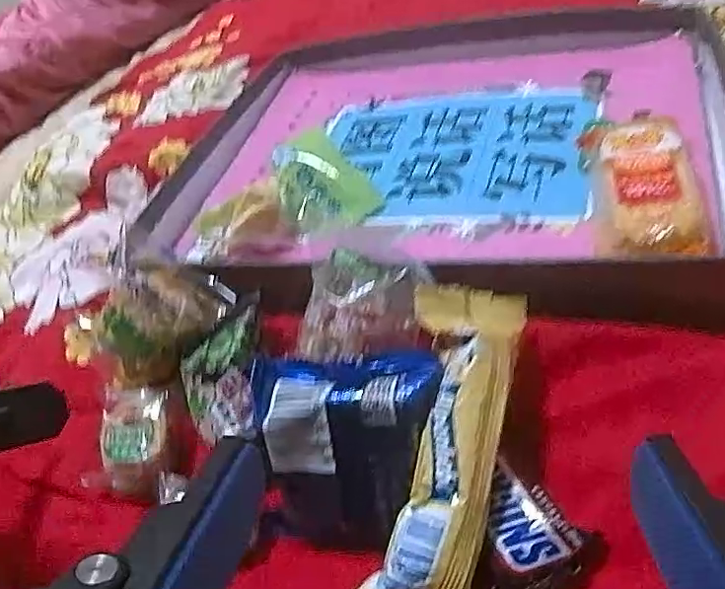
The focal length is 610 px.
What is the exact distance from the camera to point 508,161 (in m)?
0.294

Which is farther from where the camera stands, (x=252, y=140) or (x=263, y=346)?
(x=252, y=140)

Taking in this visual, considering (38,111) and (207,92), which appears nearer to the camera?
(207,92)

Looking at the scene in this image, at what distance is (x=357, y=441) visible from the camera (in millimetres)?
183

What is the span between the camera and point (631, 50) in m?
0.326

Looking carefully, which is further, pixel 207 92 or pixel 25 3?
pixel 25 3

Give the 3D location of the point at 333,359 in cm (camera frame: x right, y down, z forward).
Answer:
(-1.0, 2.2, 20.4)

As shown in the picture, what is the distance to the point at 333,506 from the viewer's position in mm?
192

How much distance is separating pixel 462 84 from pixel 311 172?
0.123 meters

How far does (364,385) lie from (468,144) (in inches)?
6.96

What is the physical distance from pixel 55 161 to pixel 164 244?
218 millimetres

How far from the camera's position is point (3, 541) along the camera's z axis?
242 millimetres

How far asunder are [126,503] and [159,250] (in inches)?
5.81

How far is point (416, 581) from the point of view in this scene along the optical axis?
156 millimetres

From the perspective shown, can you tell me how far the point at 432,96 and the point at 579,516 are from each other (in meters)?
0.278

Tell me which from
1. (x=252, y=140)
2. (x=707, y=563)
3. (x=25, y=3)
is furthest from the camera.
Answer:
(x=25, y=3)

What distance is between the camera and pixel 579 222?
249mm

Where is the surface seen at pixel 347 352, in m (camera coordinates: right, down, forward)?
(-0.005, 0.019, 0.202)

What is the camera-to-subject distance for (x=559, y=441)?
186mm

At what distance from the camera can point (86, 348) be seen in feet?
0.965

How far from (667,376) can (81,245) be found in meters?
0.371

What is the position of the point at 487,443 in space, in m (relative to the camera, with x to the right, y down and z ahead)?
(0.036, 0.043, 0.169)

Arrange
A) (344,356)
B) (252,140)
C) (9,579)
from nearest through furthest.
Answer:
(344,356) → (9,579) → (252,140)
